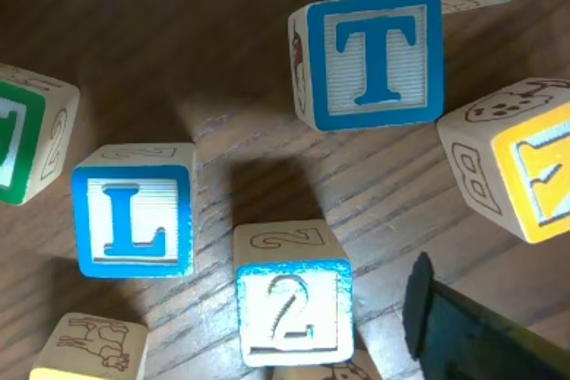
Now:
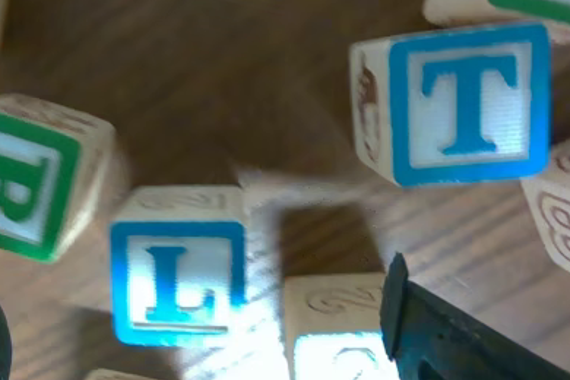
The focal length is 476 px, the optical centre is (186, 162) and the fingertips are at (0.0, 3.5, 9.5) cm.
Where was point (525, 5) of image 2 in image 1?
out of view
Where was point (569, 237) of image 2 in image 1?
[474, 180]
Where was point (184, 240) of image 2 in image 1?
[137, 183]
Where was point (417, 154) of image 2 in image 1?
[333, 103]
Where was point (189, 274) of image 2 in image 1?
[142, 213]
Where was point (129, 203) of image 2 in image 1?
[91, 155]
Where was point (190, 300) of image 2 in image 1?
[144, 236]
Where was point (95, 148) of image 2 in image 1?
[60, 105]
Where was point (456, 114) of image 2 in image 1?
[366, 68]
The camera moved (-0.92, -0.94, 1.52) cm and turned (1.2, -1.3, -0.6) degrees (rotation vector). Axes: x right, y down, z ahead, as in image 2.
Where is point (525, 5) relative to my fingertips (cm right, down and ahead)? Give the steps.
Same point in image 1: out of view, so can't triangulate
Depth by eye: about 8.8 cm
Right of the camera = (x - centre x) * depth / focal length = (525 - 186) * 8.8 / 476 = 6.3 cm
Down from the camera = (y - centre y) * depth / focal length = (5 - 162) * 8.8 / 476 = -2.9 cm
Offset = (right, down, depth) - fingertips = (6.3, -2.9, 8.8) - (0.0, 3.5, 9.5) = (6.3, -6.4, -0.7) cm
Between the fingers? no
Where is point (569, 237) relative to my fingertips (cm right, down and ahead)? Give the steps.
Same point in image 1: (474, 180)
Lens distortion: small
With the camera's turn undone = (474, 180) rotated by (-1.2, 1.3, 0.6) degrees = (489, 193)
Shift in x = 489 - 569 = -80 px
Pixels from centre = 489 - 186 = 303 px
Depth = (focal length * move right - pixels from centre * move ahead) / shift = (476 * (-0.92) - 303 * 1.52) / (-80) = (-437.92 - 460.56) / (-80) = -898.48 / (-80) = 11.2 cm
Right of the camera = (x - centre x) * depth / focal length = (569 - 186) * 11.2 / 476 = 9.0 cm
Down from the camera = (y - centre y) * depth / focal length = (237 - 162) * 11.2 / 476 = 1.8 cm
Offset = (right, down, depth) - fingertips = (9.0, 1.8, 11.2) - (0.0, 3.5, 9.5) = (9.0, -1.7, 1.7) cm
Between the fingers? no
